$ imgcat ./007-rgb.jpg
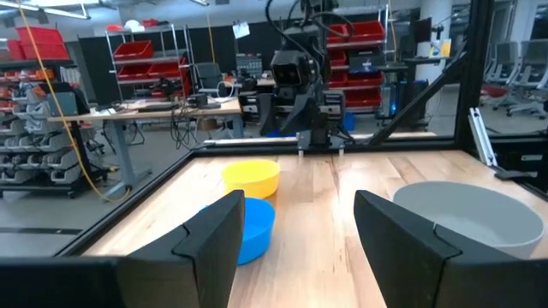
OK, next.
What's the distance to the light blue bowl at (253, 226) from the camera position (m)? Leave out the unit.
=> 0.43
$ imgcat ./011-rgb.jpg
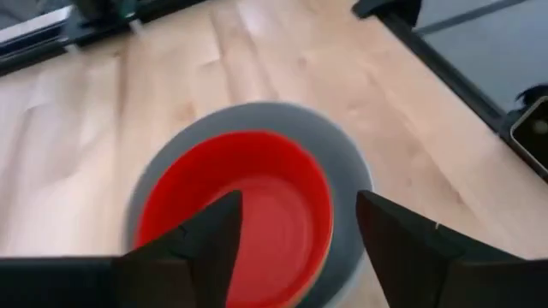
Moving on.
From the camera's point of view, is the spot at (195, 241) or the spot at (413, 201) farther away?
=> spot at (413, 201)
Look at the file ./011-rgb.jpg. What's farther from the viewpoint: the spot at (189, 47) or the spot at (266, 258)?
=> spot at (189, 47)
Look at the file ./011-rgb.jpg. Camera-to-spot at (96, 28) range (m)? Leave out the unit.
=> 0.43
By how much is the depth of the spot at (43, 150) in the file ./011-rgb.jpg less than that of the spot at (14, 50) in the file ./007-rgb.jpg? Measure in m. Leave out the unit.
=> 2.04
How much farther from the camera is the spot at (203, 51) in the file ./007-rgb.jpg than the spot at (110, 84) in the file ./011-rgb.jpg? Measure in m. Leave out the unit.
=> 4.66
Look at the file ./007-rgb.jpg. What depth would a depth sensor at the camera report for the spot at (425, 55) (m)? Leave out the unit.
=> 3.69
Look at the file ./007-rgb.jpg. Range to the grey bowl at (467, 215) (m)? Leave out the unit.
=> 0.40
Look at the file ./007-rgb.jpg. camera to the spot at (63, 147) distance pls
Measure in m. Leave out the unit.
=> 2.71
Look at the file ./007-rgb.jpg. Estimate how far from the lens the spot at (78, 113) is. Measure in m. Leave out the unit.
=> 2.37
